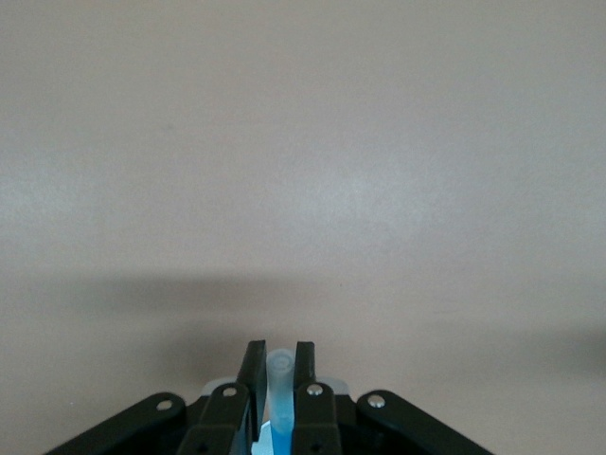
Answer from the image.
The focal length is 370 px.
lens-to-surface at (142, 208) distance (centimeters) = 30.9
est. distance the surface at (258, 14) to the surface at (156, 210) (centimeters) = 19.1
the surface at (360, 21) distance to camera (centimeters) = 31.9
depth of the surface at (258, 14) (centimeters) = 31.7
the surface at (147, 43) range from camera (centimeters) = 31.4
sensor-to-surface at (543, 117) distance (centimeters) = 32.0
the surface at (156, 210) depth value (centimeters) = 31.0
